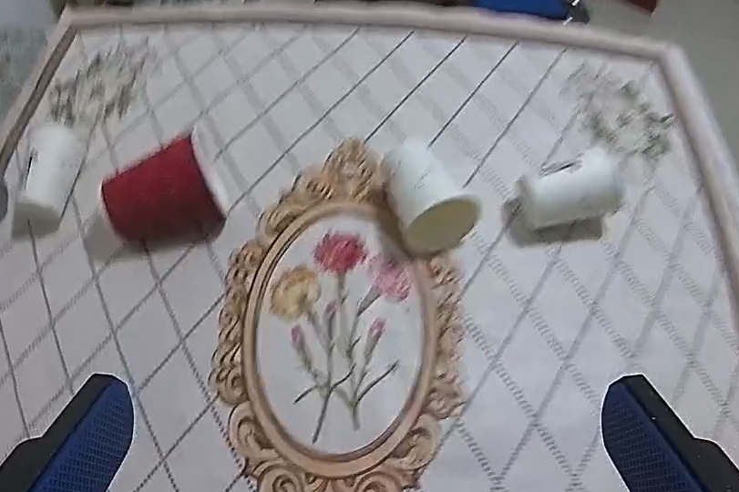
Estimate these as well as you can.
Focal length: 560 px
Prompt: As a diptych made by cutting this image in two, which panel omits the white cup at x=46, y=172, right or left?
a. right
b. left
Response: a. right

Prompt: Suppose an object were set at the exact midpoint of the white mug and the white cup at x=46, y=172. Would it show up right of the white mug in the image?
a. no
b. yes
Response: a. no

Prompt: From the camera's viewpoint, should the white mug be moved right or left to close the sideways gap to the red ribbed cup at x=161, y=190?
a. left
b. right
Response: a. left

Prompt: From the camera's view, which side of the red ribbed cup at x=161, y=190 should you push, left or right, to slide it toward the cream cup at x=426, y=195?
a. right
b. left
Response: b. left

